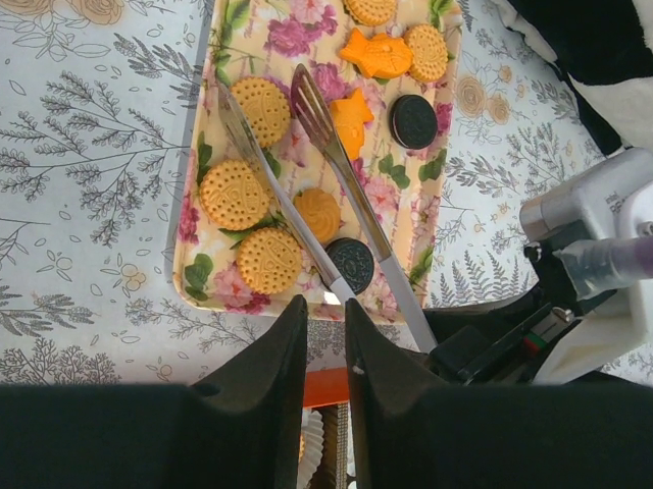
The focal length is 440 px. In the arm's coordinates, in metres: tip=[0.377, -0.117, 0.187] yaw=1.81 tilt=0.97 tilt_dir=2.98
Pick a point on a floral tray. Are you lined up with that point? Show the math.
Floral tray: pixel (206, 273)
Going straight down, the gripper lands at: (204, 274)
Gap right in the image ≈ 0.002 m
Gap up in the image ≈ 0.000 m
Image right, in the arm's axes = (cos(yaw), sin(yaw)) = (cos(1.81), sin(1.81)) = (-0.237, 0.972)
Image up, in the arm's axes = (-sin(yaw), cos(yaw)) = (-0.972, -0.237)
Move = gap right × image right + gap up × image up = 0.002 × (-0.237, 0.972) + 0.000 × (-0.972, -0.237) = (0.000, 0.002) m
Goal = tip + move = (0.377, -0.117) + (0.000, 0.002) = (0.377, -0.115) m
Distance to move = √(0.000² + 0.002²) = 0.002 m
Lined up (within 0.02 m)? 0.002 < 0.02, so yes
